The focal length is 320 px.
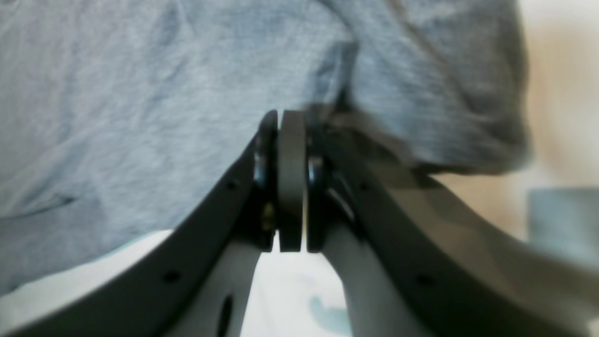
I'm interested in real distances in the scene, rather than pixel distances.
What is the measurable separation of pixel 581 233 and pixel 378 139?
7.5cm

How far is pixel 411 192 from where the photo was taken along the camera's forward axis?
0.127 metres

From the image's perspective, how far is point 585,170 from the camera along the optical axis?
0.107 m

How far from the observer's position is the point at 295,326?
0.580ft

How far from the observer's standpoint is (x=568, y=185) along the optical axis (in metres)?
0.110

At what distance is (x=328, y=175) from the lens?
93mm

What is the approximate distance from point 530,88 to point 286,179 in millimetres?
92

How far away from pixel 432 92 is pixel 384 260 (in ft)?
0.248

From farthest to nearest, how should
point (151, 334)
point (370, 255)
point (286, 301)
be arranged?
point (286, 301) → point (370, 255) → point (151, 334)

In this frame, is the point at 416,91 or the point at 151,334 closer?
the point at 151,334

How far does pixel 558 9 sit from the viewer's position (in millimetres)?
106

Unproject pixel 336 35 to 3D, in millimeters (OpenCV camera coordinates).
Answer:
(15, -54, 130)

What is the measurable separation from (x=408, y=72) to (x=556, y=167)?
60 millimetres

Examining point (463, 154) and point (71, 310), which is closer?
point (71, 310)

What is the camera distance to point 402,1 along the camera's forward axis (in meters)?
0.120

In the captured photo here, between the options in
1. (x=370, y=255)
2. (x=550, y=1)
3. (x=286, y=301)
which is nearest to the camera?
(x=370, y=255)

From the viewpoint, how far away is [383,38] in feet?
0.397

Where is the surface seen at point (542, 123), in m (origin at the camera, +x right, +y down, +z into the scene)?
(0.084, -0.016, 0.112)

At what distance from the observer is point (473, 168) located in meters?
0.115

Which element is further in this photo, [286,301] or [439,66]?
[286,301]

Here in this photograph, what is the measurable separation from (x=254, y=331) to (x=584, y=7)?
21.0 cm

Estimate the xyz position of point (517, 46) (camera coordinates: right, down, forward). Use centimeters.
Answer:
(7.5, -4.2, 11.1)

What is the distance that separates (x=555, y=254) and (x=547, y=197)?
0.021 meters
